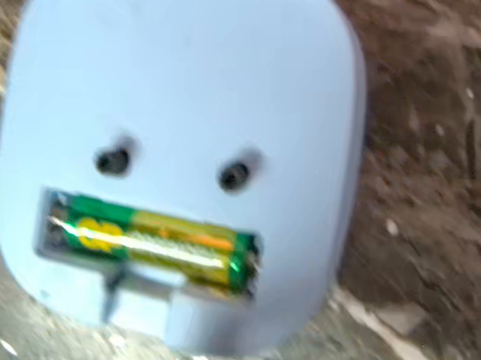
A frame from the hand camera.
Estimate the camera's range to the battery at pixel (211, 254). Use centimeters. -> About 10.9 cm.
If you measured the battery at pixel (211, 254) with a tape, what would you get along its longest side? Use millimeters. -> About 56 mm.
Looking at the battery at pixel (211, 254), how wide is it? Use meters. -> About 0.012 m.
